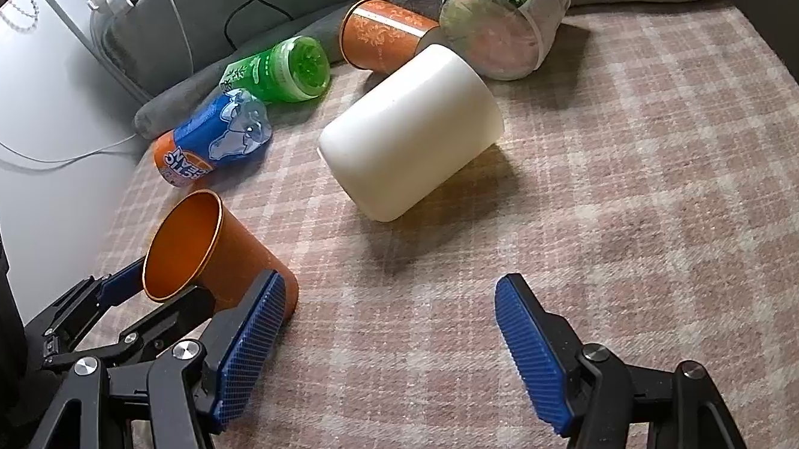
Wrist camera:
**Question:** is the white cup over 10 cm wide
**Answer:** No

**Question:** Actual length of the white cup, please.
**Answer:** ~9.4 cm

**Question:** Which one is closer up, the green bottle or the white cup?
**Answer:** The white cup

